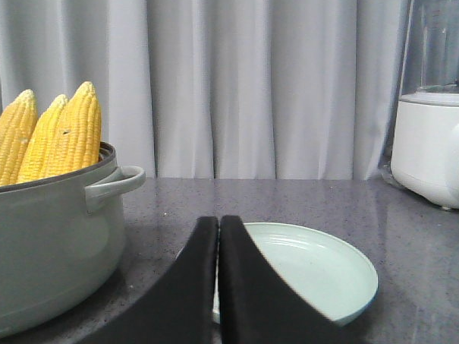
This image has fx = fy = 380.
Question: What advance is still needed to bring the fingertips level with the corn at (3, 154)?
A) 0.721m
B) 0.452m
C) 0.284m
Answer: C) 0.284m

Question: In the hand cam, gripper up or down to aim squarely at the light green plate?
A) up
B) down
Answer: B) down

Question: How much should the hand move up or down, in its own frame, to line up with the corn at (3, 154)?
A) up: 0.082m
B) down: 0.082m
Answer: B) down: 0.082m

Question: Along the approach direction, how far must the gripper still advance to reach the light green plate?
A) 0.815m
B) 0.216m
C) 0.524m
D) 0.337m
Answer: B) 0.216m

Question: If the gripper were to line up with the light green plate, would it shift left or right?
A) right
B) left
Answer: A) right

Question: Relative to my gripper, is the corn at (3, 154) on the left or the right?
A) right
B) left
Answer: B) left

